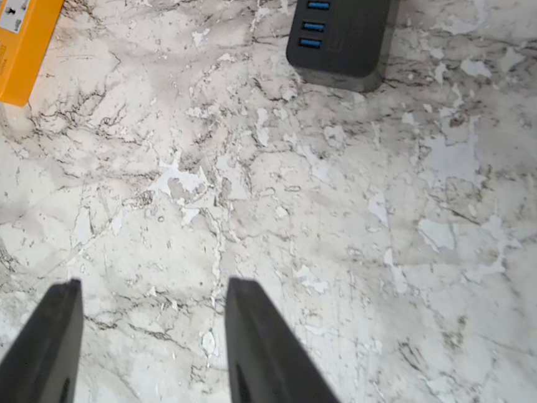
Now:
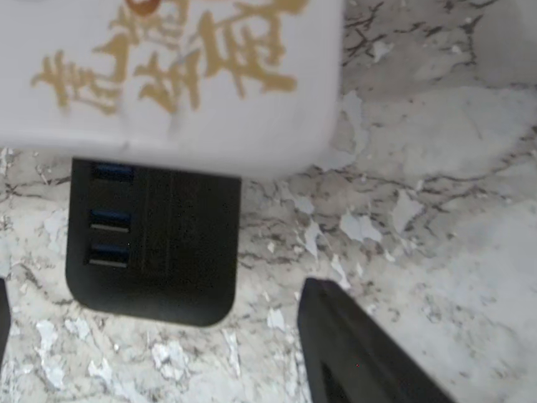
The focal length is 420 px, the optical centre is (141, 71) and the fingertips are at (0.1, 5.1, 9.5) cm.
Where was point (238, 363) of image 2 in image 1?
[379, 142]
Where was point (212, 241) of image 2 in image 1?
[369, 33]
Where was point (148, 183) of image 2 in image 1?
[338, 7]
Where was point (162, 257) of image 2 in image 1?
[339, 44]
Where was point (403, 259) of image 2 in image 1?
[506, 88]
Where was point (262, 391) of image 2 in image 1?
[393, 160]
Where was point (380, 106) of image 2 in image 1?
out of view
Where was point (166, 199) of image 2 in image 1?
[346, 14]
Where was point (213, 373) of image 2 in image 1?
[361, 146]
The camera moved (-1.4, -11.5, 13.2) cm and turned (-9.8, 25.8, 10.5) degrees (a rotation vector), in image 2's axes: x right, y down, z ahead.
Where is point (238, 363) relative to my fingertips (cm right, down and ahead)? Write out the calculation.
In image 1: (379, 142)
Lens distortion: small
Corrected for the turn = (379, 142) rotated by (9.8, -25.8, -10.5) degrees = (170, 42)
Disparity in y = 42 - 363 = -321 px
Pixels from centre = 42 - 71 = -29 px
Depth = (focal length · move down - pixels from centre · move ahead) / disparity = (420 · (-11.5) - (-29) · 13.2) / (-321) = (-4830 - (-382.8)) / (-321) = -4447.2 / (-321) = 13.9 cm
Right of the camera ≈ 3.2 cm
Down from the camera ≈ 9.0 cm
From the fingertips = (right, down, depth) - fingertips = (3.2, 9.0, 13.9) - (0.1, 5.1, 9.5) = (3.1, 3.9, 4.4) cm
Between the fingers? no
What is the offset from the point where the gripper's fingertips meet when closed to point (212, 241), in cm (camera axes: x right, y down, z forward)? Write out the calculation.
In image 1: (369, 33)
Lens distortion: small
Corrected for the turn = (369, 33) rotated by (9.8, -25.8, -10.5) degrees = (149, -54)
Disparity in y = -54 - 241 = -295 px
Pixels from centre = -54 - 71 = -125 px
Depth = (focal length · move down - pixels from centre · move ahead) / disparity = (420 · (-11.5) - (-125) · 13.2) / (-295) = (-4830 - (-1650)) / (-295) = -3180 / (-295) = 10.8 cm
Right of the camera ≈ 1.8 cm
Down from the camera ≈ 4.1 cm
From the fingertips = (right, down, depth) - fingertips = (1.8, 4.1, 10.8) - (0.1, 5.1, 9.5) = (1.7, -1.0, 1.3) cm
Between the fingers? no
